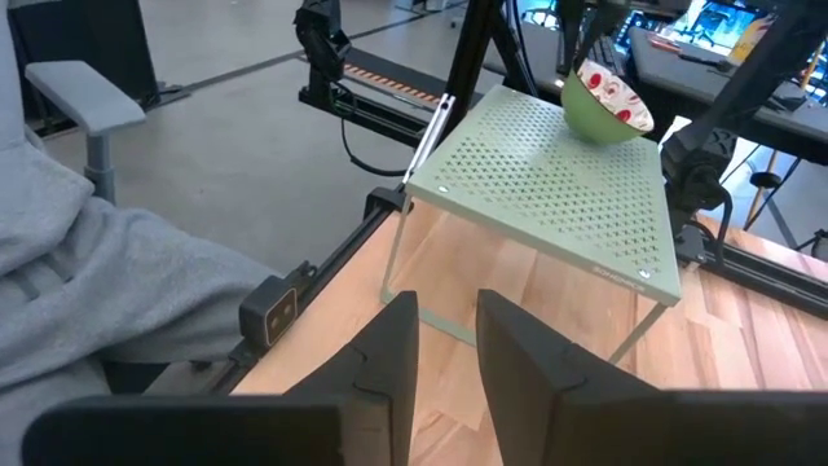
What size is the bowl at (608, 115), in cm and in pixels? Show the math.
Real size ≈ 9.8 cm
Opposite edges: (569, 76), (631, 139)
Apparent size = √((631 − 569)² + (139 − 76)²) = 88 px
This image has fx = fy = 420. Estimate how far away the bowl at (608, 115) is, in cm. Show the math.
Distance from the camera = focal length × real size / apparent size = 420 × 9.8 / 88 = 46.8 cm
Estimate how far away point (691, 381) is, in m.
0.459
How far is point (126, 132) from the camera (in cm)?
207.8
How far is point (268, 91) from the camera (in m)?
2.734
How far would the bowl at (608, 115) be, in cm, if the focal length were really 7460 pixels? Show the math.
Distance from the camera = focal length × real size / apparent size = 7460 × 9.8 / 88 = 830.8 cm
